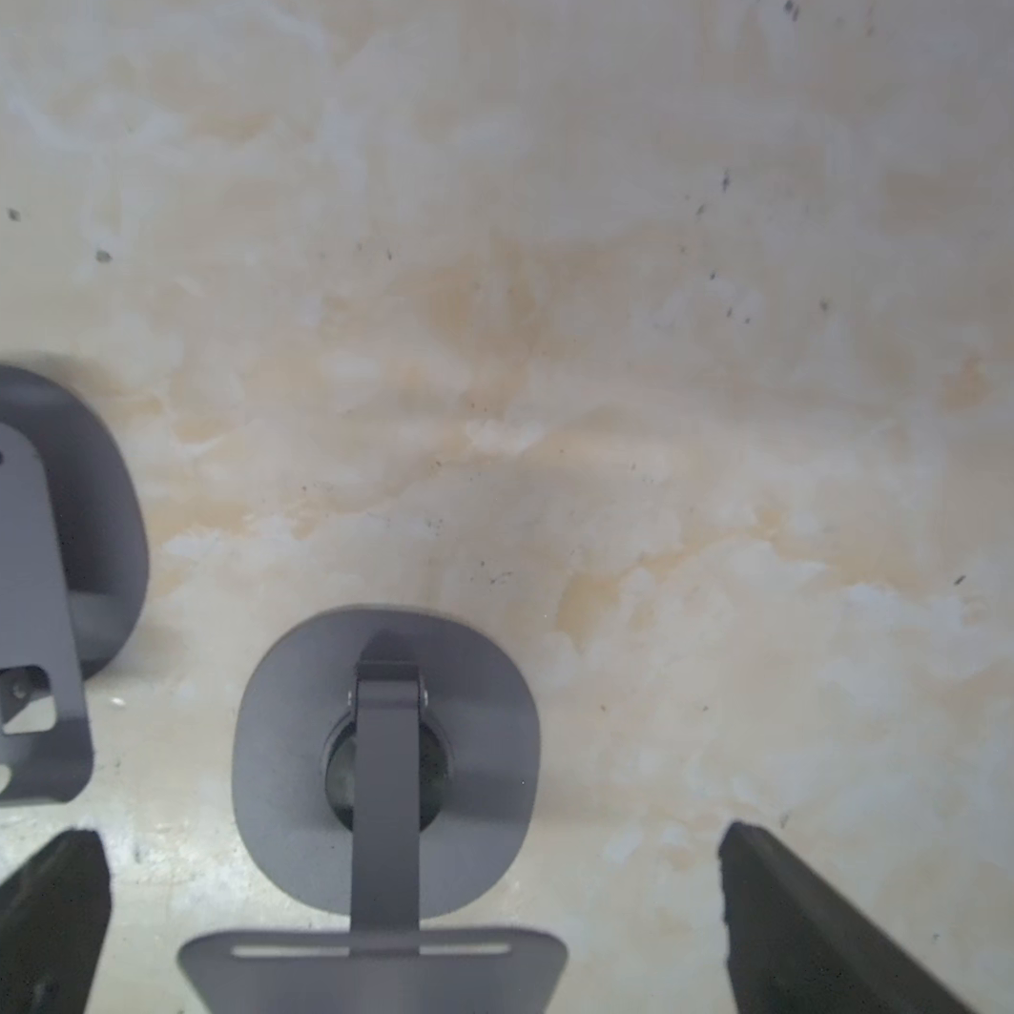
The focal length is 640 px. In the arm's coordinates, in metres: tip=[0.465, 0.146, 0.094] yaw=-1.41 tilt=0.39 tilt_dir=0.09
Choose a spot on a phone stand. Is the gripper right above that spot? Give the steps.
Phone stand: at (383, 740)
Spot straight below the gripper: (412, 669)
Error right in the picture ≈ -0.007 m
Error up in the picture ≈ -0.012 m
Picture right, in the arm's axes = (cos(yaw), sin(yaw)) = (cos(-1.41), sin(-1.41)) = (0.160, -0.987)
Picture up, in the arm's axes = (-sin(yaw), cos(yaw)) = (0.987, 0.160)
Move = error right × picture right + error up × picture up = -0.007 × (0.160, -0.987) + (-0.012) × (0.987, 0.160) = (-0.013, 0.005) m
Goal = tip + move = (0.465, 0.146) + (-0.013, 0.005) = (0.452, 0.151) m
Distance to move = √((-0.013)² + 0.005²) = 0.014 m
Lined up (within 0.02 m)? 0.014 < 0.02, so yes
